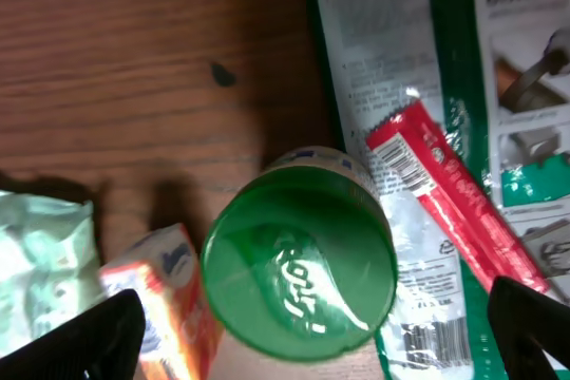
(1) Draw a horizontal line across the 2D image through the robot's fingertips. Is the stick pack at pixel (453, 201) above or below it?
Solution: above
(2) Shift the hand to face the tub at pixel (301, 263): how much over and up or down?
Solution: 0.2 cm to the left; 0.5 cm up
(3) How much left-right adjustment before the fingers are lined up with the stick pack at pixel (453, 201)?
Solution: 7.2 cm to the right
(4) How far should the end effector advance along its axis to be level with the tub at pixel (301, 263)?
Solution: 1.6 cm
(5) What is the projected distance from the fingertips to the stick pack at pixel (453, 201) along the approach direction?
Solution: 7.9 cm
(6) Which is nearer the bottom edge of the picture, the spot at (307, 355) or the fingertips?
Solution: the spot at (307, 355)
